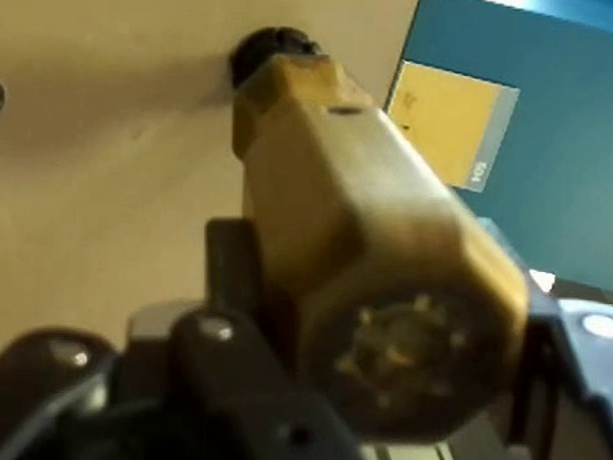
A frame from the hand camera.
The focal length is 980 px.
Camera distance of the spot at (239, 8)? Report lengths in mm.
~275 mm
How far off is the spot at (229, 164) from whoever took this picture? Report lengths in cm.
~29.1 cm
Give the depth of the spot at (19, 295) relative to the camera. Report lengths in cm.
~29.4 cm
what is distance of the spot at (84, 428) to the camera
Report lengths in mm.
~111 mm
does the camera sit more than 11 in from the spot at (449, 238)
no
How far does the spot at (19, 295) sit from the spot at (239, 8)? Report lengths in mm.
~110 mm
